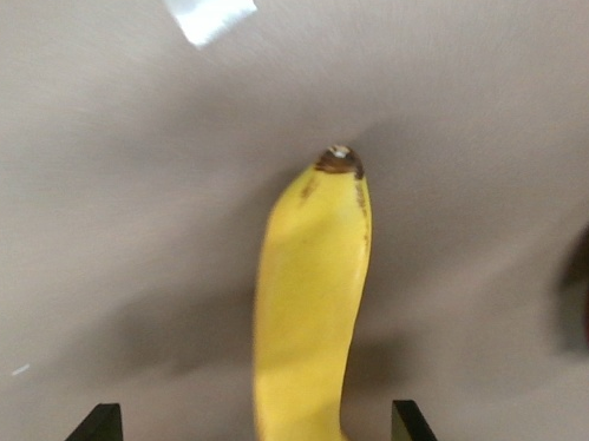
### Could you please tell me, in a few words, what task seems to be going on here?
Picking up a banana

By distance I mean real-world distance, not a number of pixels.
### What is the distance between pixel [276, 203] and pixel [59, 407], measured point to point?
12.6 cm

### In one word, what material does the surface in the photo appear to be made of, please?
Metal

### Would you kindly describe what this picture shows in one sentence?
A yellow banana with a dark brown tip lies on a shiny greyish surface, with the two dark fingers of a gripper at the bottom edge and part of a dark object at the right edge.

### how far is pixel [116, 152] from the banana located at [308, 307] in real life
8.3 cm

### Report the point-to-point distance between pixel [89, 208] and pixel [357, 265].
9.6 cm

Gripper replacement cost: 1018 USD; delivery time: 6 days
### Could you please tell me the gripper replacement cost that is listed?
1018 USD

